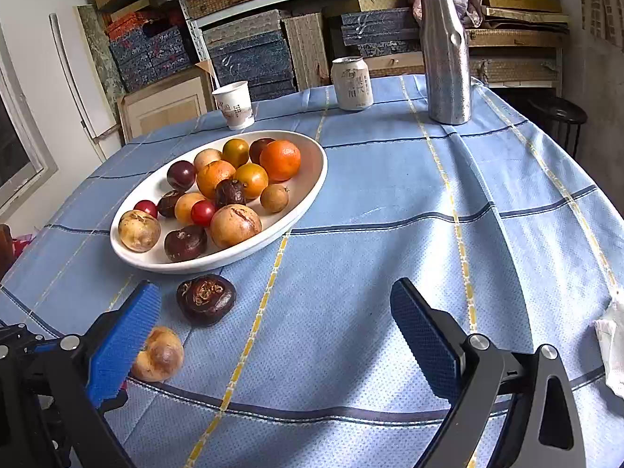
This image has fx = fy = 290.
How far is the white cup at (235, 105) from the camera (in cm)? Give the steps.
True size ≈ 5.7 cm
Edges: (221, 111), (250, 101)
Size in pixels = √((250 - 221)² + (111 - 101)²) = 31 px
Depth = focal length · true size / size in pixels = 290 · 5.7 / 31 = 53.3 cm
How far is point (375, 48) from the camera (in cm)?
110.9
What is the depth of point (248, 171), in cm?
29.6
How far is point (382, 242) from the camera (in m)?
0.23
